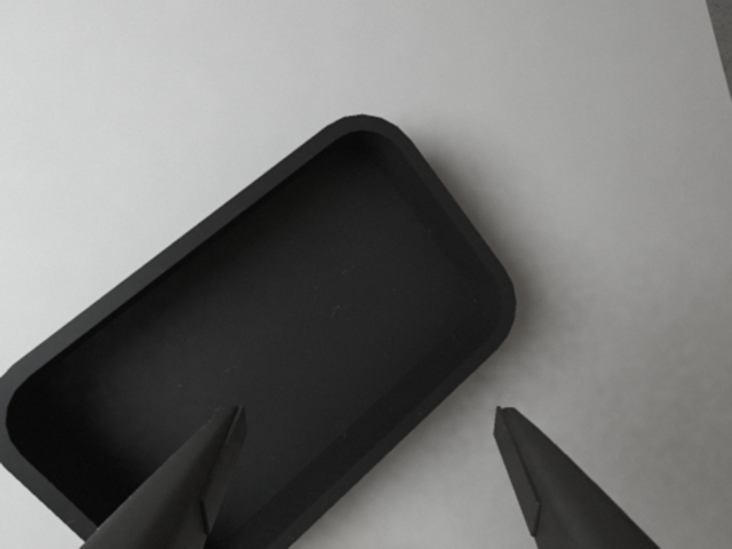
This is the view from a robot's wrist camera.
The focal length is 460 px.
How far off is the tray seen at (272,334) from whoever took this picture (cm)? Return JSON.
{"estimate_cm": 23.5}
What's the distance from my viewpoint to the spot at pixel (629,119) (cm)? Return JSON.
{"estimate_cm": 28.9}
I'd like to know the distance between the spot at pixel (565,154) and the tray seen at (272,334). [cm] Return JSON.
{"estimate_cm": 20.1}
how far between the spot at pixel (511,189) and the spot at pixel (629,119)
[cm] Return JSON.
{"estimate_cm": 9.5}
The spot at pixel (565,154): less than 20 centimetres from camera? Return JSON.
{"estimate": false}
